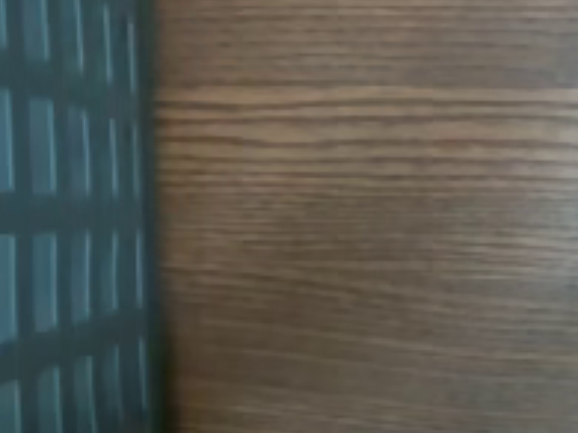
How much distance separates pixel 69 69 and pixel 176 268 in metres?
0.11

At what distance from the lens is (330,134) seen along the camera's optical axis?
0.37 meters

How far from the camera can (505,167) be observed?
0.35 metres

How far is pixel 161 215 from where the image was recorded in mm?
389

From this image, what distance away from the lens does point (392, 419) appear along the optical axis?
0.36m

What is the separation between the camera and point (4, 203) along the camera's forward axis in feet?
0.84

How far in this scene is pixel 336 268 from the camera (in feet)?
1.21

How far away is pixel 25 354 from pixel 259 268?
0.13 metres

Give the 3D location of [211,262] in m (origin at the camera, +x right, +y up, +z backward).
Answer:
(-0.028, -0.018, -0.385)

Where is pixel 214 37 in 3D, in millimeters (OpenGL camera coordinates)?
(-27, 70, -383)

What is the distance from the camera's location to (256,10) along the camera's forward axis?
1.241 feet

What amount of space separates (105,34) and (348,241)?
11.5cm

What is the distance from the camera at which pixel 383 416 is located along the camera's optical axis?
36.4cm

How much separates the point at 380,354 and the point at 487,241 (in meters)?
0.06

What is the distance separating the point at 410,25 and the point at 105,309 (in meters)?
0.15

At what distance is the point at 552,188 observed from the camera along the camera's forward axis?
34.4 centimetres

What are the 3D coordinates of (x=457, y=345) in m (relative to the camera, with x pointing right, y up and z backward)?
(0.064, -0.048, -0.355)
